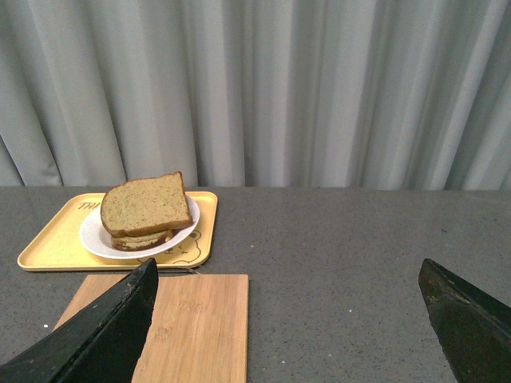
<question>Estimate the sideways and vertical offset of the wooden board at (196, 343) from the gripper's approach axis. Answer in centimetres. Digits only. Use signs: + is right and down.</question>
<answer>[-7.8, 26.4]</answer>
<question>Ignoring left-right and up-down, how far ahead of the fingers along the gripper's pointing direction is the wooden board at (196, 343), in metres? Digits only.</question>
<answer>0.156</answer>
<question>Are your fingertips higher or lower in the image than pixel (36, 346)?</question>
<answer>higher</answer>
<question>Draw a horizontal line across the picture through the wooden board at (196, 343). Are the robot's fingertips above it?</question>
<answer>yes</answer>
